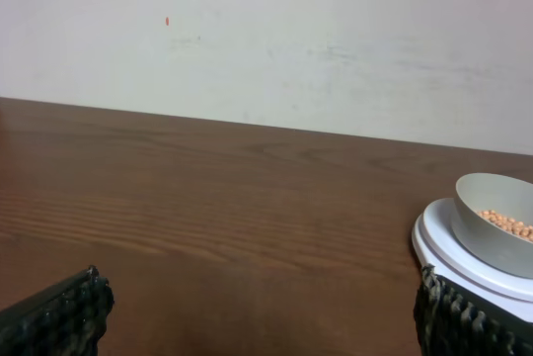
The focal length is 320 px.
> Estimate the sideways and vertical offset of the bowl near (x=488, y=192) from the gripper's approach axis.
right by 240 millimeters; down by 93 millimeters
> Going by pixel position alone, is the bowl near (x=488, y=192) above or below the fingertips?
above
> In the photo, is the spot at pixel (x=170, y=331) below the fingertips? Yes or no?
yes
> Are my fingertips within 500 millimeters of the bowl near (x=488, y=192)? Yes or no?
yes
